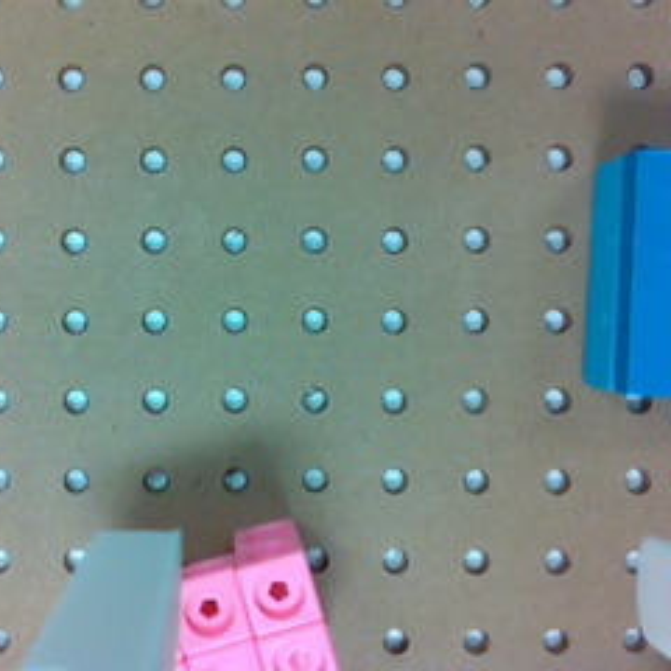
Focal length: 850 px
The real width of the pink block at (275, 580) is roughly 19 mm.
